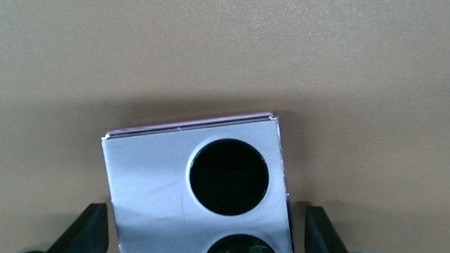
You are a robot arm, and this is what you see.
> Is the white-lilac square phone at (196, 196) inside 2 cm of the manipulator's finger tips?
nope
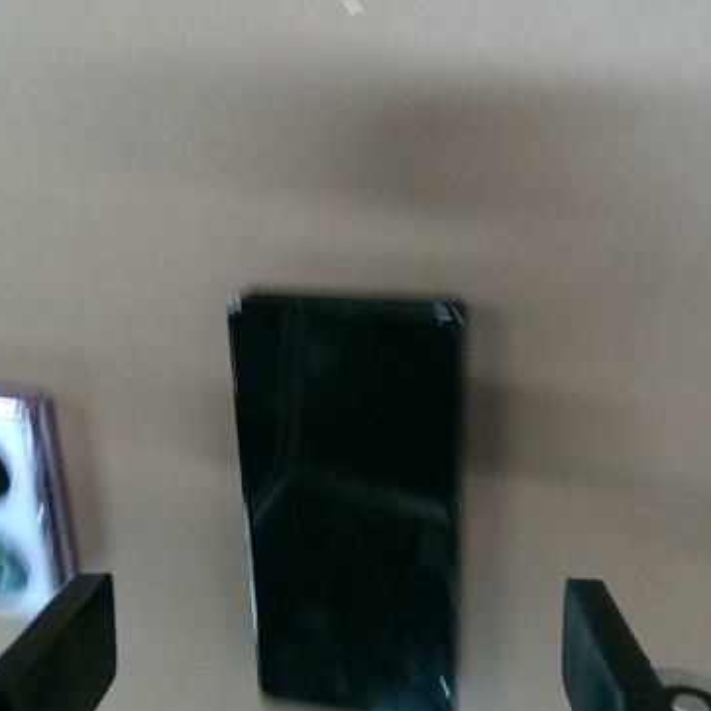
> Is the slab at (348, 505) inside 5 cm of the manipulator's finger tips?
nope
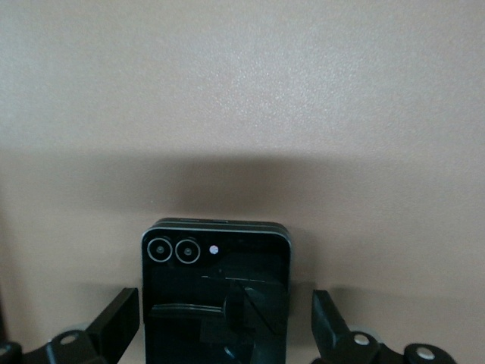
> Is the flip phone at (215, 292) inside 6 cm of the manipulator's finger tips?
yep
